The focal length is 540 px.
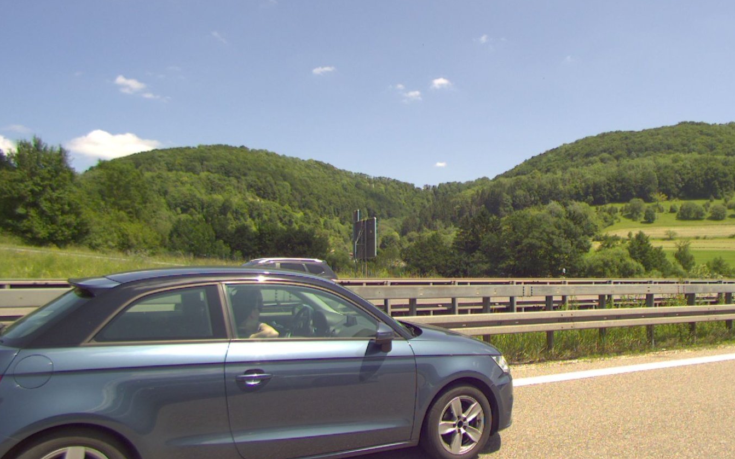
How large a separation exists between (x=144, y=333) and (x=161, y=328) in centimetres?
20

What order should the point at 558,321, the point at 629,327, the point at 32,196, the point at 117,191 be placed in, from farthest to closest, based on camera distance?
the point at 117,191 > the point at 32,196 > the point at 629,327 > the point at 558,321

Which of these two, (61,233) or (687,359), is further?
(61,233)

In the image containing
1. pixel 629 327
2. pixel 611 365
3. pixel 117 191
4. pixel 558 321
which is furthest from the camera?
pixel 117 191

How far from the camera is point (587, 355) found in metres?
8.26

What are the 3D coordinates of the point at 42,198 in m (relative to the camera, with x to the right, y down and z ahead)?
(-30.27, -2.63, 53.70)

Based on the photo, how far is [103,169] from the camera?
65745 millimetres

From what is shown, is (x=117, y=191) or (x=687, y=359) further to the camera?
(x=117, y=191)

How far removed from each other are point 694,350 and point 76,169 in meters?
62.5

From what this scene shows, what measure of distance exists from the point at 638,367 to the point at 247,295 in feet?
19.7

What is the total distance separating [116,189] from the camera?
221 feet

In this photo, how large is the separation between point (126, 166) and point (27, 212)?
15.3 meters

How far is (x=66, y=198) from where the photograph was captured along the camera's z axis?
2191 inches

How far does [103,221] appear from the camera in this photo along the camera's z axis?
59.4 m

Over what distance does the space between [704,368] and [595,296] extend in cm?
250

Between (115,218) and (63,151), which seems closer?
(63,151)

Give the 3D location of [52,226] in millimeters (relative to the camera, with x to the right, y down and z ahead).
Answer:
(-29550, -129, 53750)

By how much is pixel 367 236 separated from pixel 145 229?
44.1m

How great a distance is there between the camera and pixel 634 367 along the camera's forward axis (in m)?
7.16

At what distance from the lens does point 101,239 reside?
2296 inches

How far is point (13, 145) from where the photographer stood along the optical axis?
55897 mm

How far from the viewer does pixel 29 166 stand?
55.3 meters

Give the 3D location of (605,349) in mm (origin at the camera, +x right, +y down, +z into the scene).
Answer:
(4229, 2053, 9129)
